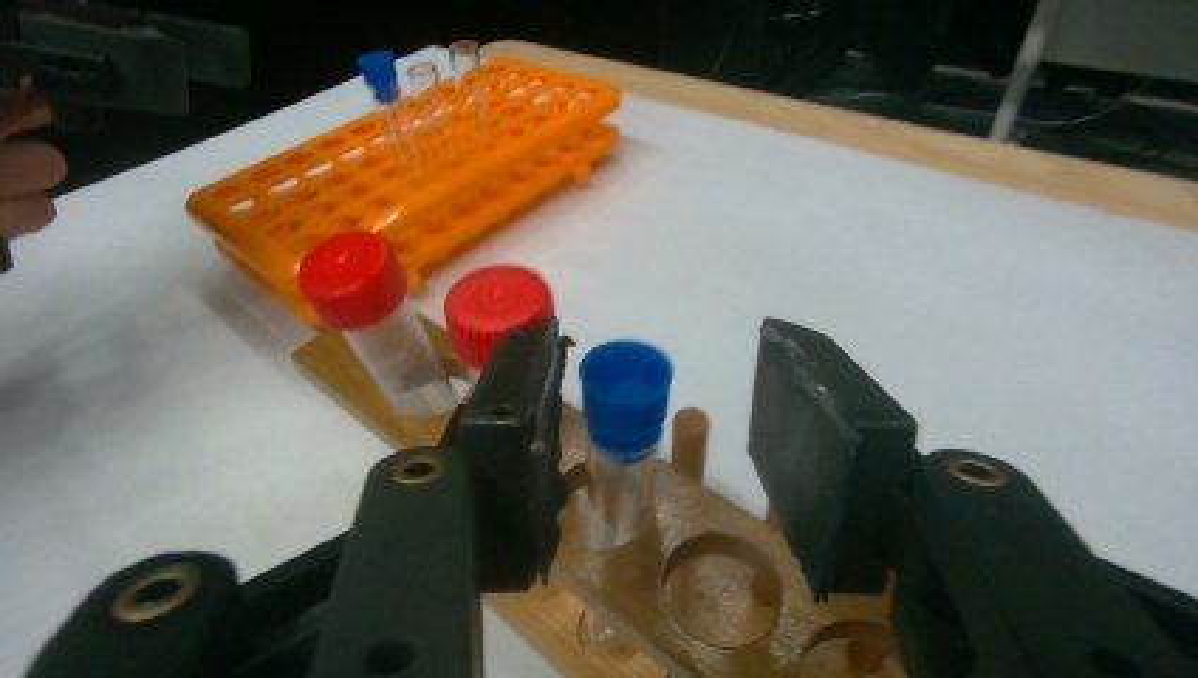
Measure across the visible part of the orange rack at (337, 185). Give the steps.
True span: about 23.7 cm
Edge pixels: (242, 267), (616, 100)
Span in pixels = sqrt((616 - 242)^2 + (267 - 100)^2) = 410 px
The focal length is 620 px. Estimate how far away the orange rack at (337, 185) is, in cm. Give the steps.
Distance from the camera = focal length * true span / span in pixels = 620 * 23.7 / 410 = 35.8 cm
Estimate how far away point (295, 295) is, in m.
0.292
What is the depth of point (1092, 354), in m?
0.263
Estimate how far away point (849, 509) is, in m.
0.074
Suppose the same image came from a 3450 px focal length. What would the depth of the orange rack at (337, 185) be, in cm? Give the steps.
Distance from the camera = focal length * true span / span in pixels = 3450 * 23.7 / 410 = 199.4 cm
